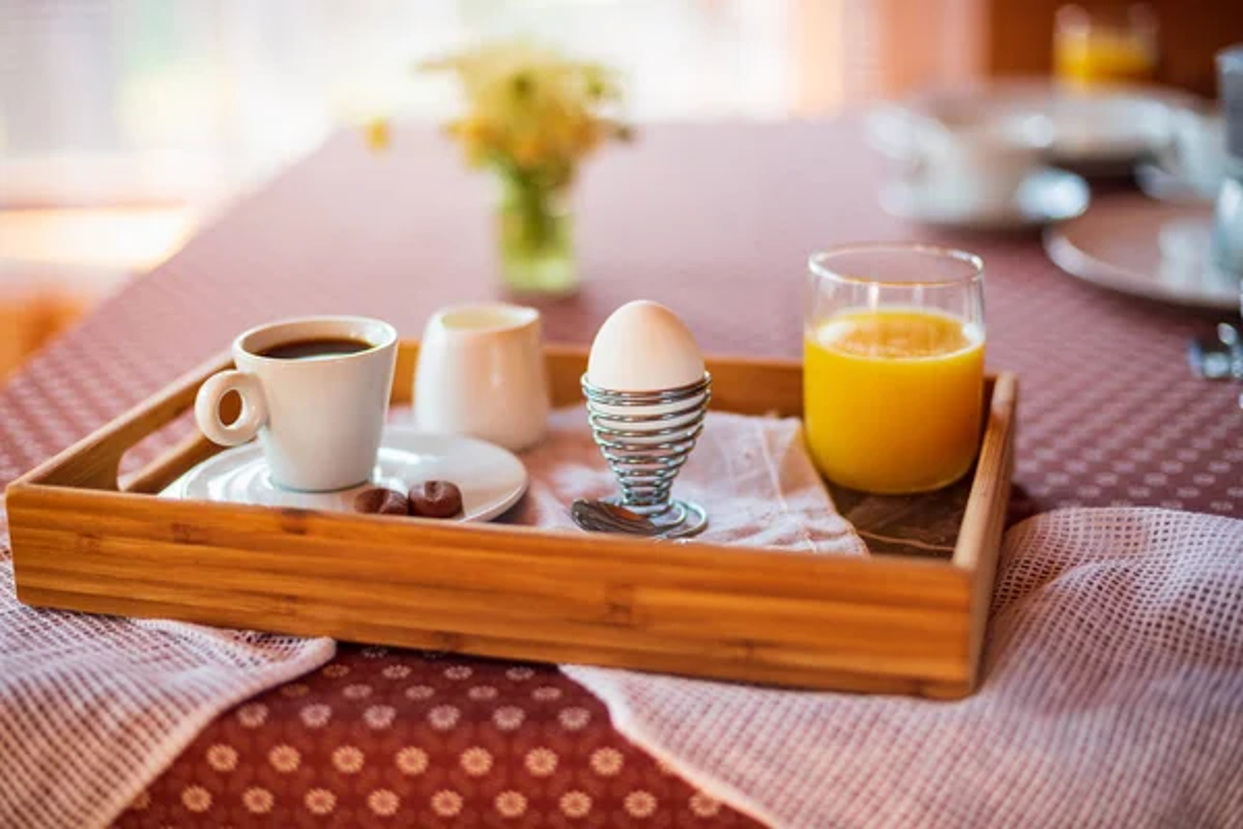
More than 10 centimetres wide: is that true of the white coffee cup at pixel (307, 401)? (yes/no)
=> No
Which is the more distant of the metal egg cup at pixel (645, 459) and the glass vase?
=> The glass vase
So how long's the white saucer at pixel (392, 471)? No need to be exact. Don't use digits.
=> Fourteen centimetres
